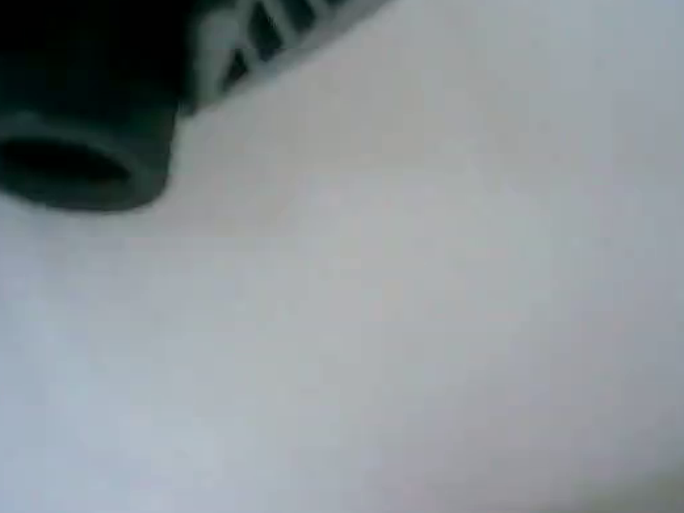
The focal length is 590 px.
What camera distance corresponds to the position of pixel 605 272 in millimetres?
130

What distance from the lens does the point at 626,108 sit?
0.395ft

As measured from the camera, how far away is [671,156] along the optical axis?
0.397 feet

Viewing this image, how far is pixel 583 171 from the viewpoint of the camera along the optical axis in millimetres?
125

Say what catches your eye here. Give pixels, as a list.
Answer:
- black sleeve (66, 114)
